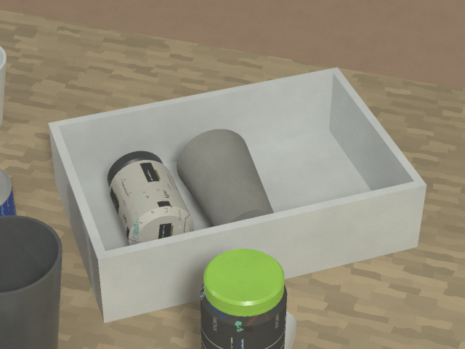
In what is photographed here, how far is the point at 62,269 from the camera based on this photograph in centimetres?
99.6

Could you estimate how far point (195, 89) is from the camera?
1.221 metres

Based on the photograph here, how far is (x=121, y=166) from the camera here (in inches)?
40.28

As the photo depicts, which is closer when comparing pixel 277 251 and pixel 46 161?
pixel 277 251

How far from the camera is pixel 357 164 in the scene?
1102 millimetres

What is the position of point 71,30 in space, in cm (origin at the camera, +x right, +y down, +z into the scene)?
(-19.4, -17.4, 131.7)

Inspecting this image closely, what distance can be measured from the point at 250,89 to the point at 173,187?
14.9cm

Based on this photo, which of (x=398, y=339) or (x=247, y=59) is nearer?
(x=398, y=339)

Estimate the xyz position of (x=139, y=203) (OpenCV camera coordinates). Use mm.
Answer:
(-83, 26, 976)

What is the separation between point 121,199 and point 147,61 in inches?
12.17

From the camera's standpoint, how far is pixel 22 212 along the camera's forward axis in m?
1.057

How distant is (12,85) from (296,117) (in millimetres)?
328

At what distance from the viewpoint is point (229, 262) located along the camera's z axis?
802mm

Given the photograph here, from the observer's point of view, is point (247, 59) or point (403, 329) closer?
point (403, 329)

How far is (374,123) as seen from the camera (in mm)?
1047

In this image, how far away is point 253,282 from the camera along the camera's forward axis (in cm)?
78.6

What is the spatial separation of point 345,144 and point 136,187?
245 mm
